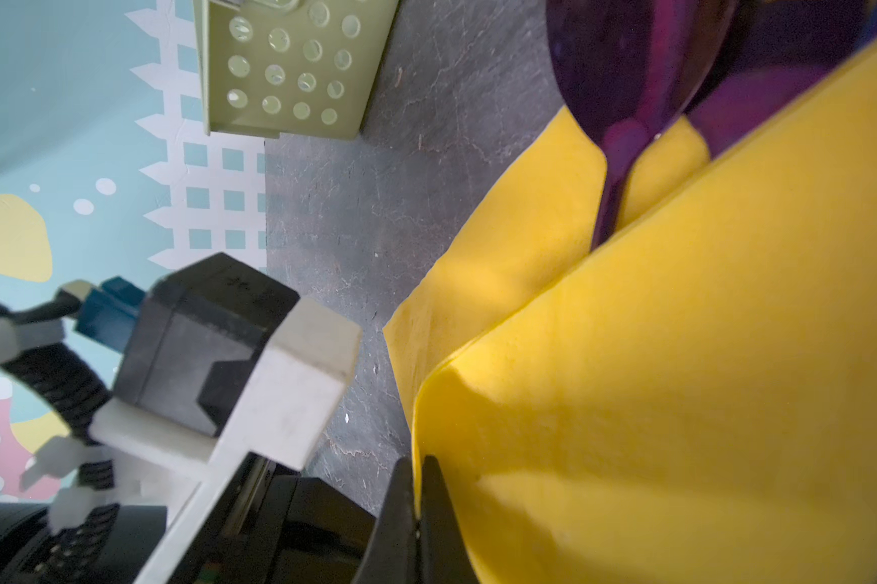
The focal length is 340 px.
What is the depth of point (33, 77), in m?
0.41
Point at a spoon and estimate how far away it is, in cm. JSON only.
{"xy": [633, 51], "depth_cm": 7.9}
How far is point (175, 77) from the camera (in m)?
0.48
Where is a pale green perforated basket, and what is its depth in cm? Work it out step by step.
Pixel: (288, 55)
Edge pixels: (199, 69), (377, 69)
Size in the image = 377 − 199 = 178 px
Real size ≈ 8.4 cm
Depth = focal length × real size / size in the image = 340 × 8.4 / 178 = 16.0 cm
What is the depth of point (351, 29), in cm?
16.3
